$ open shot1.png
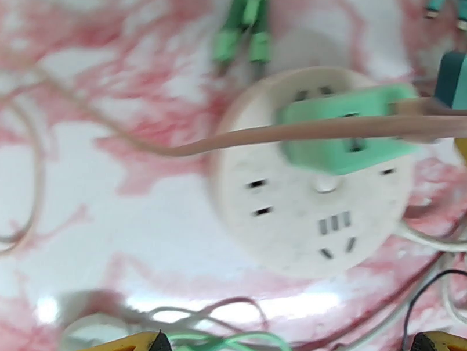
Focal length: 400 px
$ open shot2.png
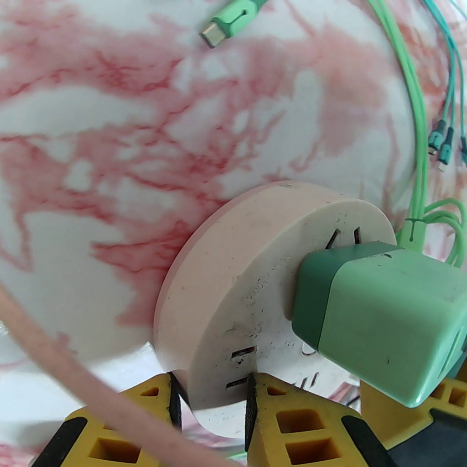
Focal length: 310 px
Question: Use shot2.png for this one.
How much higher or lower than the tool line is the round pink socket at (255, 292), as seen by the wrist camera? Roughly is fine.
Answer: 34 mm up.

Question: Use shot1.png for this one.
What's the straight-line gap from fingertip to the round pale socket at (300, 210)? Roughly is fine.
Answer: 88 mm.

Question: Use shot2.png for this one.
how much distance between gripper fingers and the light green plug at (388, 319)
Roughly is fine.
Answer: 62 mm.

